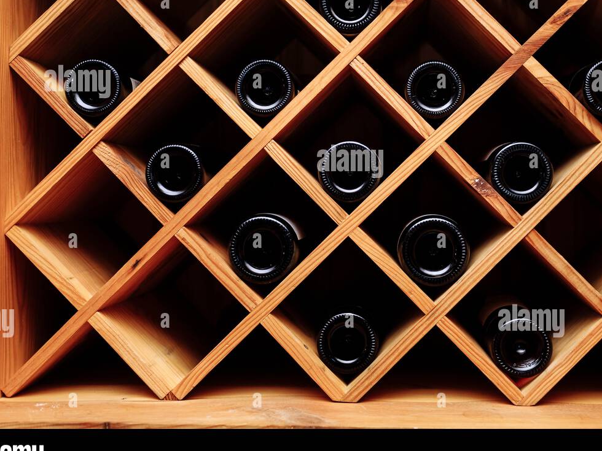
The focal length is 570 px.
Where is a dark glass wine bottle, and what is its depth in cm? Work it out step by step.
Pixel: (514, 338)
Edges: (489, 300), (537, 372)
Span in the image = √((537 - 489)² + (372 - 300)²) = 87 px
Actual span ≈ 10.1 cm
Depth = focal length · actual span / span in the image = 570 · 10.1 / 87 = 66.2 cm
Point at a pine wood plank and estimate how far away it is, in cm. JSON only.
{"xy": [320, 412], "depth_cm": 62.3}
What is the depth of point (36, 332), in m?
0.732
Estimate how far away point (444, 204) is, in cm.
84.2
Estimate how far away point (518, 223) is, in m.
0.641
